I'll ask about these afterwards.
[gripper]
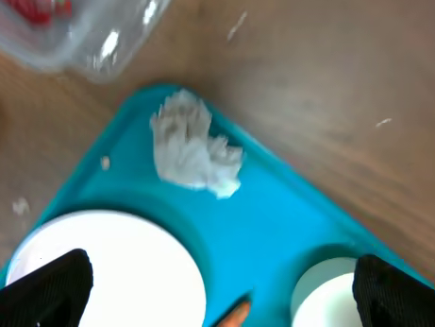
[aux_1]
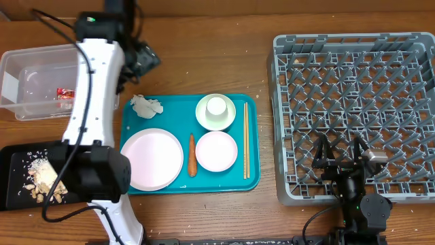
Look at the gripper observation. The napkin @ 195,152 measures 54 millimetres across.
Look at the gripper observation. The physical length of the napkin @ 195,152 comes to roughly 102 millimetres.
